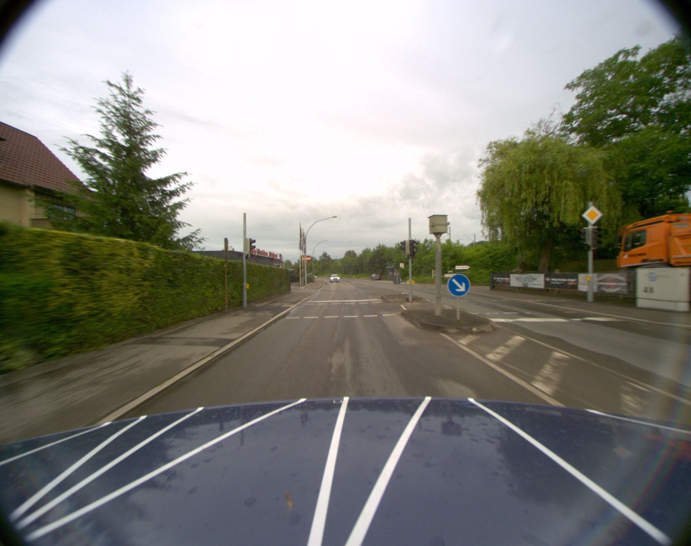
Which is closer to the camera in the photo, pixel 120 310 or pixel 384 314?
pixel 120 310

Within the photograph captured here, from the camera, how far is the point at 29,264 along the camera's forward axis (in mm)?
3788

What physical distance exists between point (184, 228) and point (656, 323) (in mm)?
16665

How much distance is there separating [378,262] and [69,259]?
61.0 metres

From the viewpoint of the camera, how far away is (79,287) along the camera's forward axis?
4.24 meters

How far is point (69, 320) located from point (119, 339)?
1095 millimetres

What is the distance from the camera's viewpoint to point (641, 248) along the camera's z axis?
10050mm

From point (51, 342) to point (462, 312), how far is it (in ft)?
37.3

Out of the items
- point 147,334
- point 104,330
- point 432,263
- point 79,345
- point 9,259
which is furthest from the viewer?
point 432,263

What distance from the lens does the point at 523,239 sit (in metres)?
19.4

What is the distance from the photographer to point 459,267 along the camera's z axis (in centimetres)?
3447

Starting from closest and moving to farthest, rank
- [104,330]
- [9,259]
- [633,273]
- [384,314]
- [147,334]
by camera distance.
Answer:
[9,259] → [104,330] → [147,334] → [384,314] → [633,273]

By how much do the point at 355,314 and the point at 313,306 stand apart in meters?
3.30

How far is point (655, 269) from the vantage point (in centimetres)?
938

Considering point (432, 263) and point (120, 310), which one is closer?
point (120, 310)

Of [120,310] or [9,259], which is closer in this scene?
[9,259]

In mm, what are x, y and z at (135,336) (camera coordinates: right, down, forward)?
(-4719, 1345, 5407)

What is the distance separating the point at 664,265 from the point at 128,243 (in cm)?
2024

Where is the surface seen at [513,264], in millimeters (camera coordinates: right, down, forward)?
(23838, -1550, 34766)

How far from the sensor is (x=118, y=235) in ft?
28.5

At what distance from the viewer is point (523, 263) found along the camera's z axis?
22.6 metres

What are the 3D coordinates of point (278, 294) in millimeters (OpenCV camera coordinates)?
(-4724, 1278, 16799)

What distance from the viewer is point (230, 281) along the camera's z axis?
395 inches
